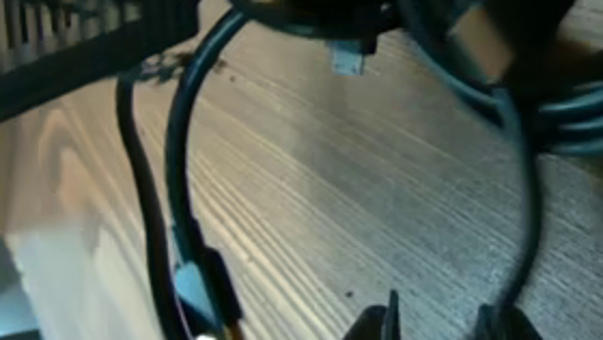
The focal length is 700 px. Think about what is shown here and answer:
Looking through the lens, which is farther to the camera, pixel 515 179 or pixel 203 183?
pixel 203 183

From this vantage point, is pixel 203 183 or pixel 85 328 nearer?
pixel 203 183

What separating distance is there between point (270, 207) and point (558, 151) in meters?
0.172

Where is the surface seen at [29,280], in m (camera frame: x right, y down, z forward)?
(-0.261, 0.106, 0.777)

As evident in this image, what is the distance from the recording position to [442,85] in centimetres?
21.5

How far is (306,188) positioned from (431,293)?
0.083 m

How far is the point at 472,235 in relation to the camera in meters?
0.207

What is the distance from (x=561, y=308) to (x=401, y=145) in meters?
0.080

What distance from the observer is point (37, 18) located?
7.10 inches

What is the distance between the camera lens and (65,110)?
0.643m

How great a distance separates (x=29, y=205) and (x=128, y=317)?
0.321m

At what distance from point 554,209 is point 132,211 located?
35.4 cm

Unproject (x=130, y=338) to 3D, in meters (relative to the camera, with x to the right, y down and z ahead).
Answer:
(-0.104, 0.106, 0.493)

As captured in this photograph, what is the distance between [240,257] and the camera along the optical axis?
0.347 m

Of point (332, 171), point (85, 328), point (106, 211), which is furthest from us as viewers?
point (85, 328)

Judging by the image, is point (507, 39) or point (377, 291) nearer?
point (507, 39)

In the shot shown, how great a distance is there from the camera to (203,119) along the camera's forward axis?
1.249ft

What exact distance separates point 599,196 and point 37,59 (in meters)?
0.140

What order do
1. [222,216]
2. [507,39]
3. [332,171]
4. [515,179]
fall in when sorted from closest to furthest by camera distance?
1. [507,39]
2. [515,179]
3. [332,171]
4. [222,216]

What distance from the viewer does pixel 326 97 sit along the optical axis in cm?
27.6

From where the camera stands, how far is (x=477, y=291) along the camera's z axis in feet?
0.677

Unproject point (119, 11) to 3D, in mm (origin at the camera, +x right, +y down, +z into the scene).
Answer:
(-45, -40, 186)

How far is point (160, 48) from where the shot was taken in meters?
0.191
